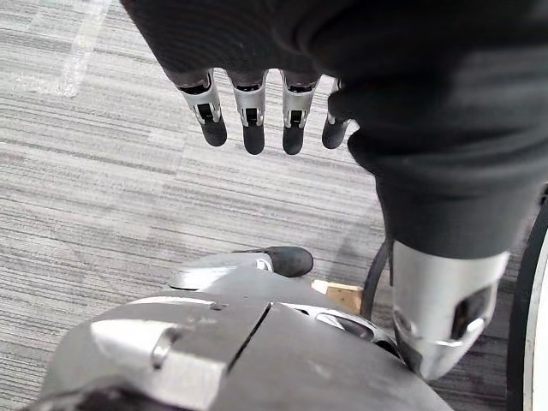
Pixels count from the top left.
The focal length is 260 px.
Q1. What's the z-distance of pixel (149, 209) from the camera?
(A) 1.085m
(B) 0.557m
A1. (B) 0.557m

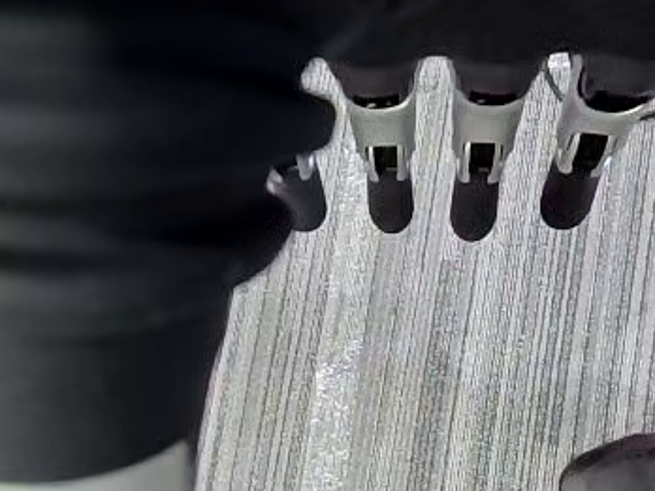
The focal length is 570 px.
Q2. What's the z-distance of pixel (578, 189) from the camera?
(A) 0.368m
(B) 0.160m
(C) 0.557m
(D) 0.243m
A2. (B) 0.160m

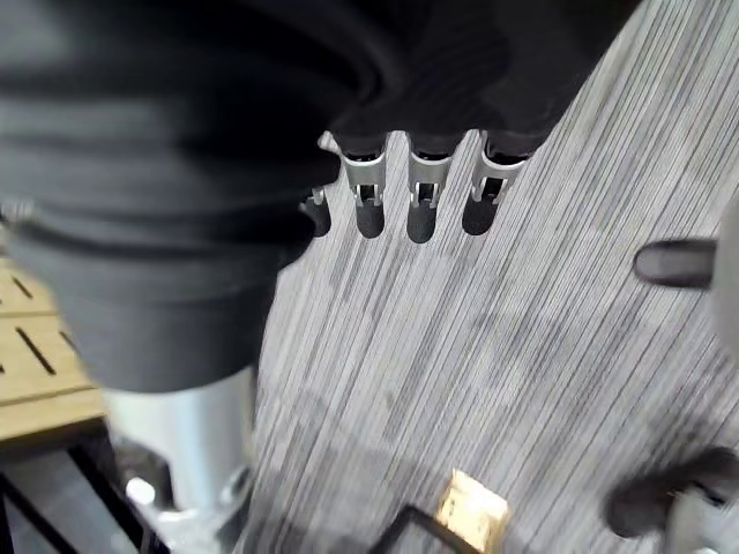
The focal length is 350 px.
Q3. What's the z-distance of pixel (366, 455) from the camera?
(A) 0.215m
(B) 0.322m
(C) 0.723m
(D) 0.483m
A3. (C) 0.723m

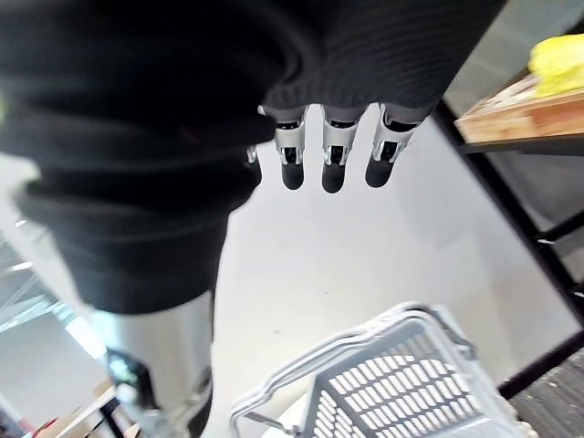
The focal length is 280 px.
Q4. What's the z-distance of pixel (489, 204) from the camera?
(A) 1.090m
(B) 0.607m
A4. (B) 0.607m

